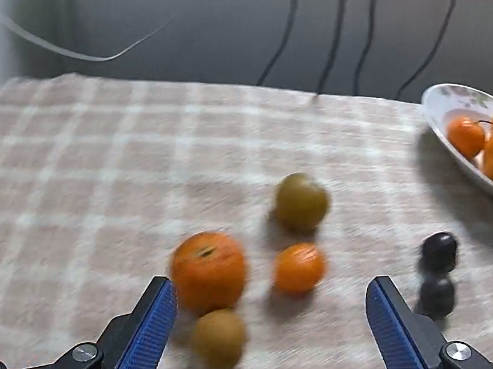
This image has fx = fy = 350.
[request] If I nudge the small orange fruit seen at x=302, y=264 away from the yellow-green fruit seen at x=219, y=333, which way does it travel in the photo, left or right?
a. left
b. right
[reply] b
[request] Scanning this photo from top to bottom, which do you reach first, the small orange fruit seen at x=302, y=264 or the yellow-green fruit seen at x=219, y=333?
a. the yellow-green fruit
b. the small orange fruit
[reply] b
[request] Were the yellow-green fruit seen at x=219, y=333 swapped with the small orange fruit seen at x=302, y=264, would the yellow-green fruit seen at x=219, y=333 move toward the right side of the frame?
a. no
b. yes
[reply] b
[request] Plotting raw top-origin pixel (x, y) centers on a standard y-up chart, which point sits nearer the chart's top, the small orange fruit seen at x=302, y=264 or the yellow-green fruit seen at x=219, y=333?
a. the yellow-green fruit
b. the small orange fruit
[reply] a
